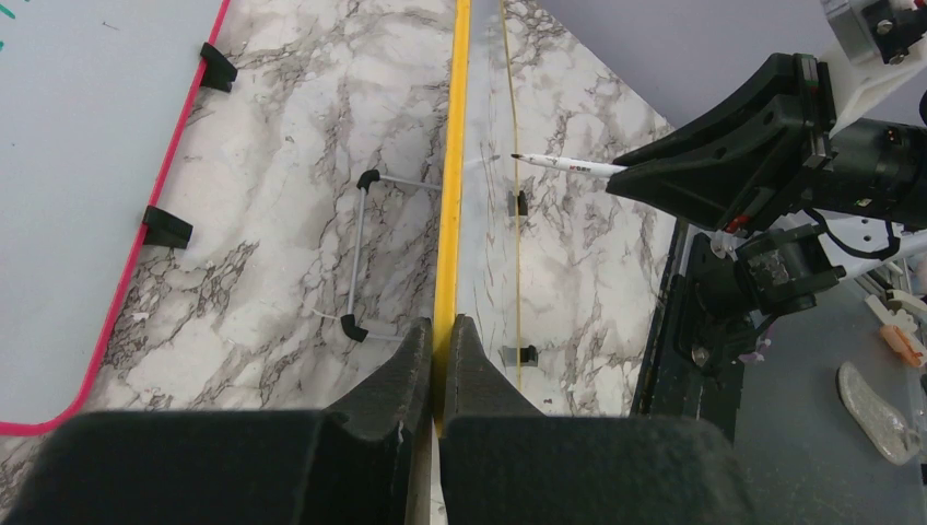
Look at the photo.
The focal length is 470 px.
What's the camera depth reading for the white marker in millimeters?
342 mm

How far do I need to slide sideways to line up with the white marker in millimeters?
right 105 mm

